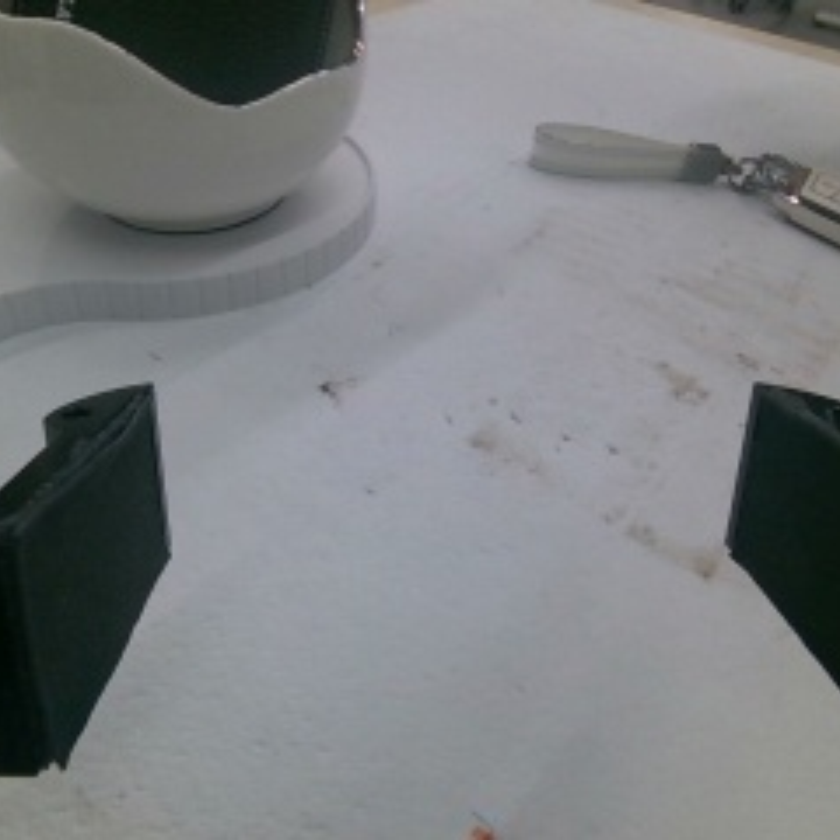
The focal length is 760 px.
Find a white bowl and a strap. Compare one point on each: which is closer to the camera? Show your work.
White bowl: pixel (176, 162), depth ≈ 23.7 cm
Strap: pixel (579, 148), depth ≈ 36.1 cm
Compare the depths: 23.7 < 36.1
Closer: white bowl
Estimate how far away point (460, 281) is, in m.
0.29
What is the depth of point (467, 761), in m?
0.16
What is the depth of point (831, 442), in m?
0.09
